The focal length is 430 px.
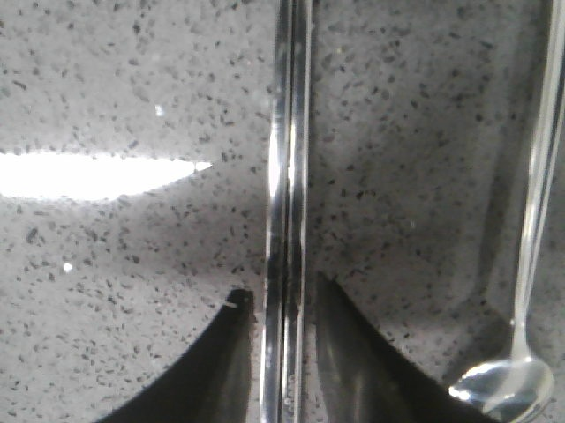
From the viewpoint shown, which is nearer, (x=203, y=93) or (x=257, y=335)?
(x=203, y=93)

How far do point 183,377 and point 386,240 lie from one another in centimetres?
8.0

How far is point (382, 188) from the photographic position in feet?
0.42

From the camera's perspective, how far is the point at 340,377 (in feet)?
0.29

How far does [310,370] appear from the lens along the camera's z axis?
146mm

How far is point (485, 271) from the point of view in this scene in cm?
13.8

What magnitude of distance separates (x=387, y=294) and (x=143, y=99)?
9.4 centimetres

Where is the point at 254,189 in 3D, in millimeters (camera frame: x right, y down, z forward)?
(-7, -4, 128)

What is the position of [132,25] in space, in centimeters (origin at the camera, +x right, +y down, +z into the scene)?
(-3.8, -4.6, 11.4)

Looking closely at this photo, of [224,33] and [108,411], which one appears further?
[108,411]

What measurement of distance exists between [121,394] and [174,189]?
0.243 ft

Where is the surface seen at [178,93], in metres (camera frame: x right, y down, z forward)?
(-0.028, -0.029, 0.120)

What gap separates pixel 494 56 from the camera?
0.12 m

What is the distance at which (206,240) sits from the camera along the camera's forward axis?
0.13 m

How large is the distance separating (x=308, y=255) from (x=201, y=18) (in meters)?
0.07

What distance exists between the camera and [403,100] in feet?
0.40

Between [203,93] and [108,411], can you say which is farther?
[108,411]

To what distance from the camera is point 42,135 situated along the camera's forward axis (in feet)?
0.40

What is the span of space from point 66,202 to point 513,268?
13.7cm

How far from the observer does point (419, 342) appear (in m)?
0.14

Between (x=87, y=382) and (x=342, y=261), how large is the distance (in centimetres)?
9.2
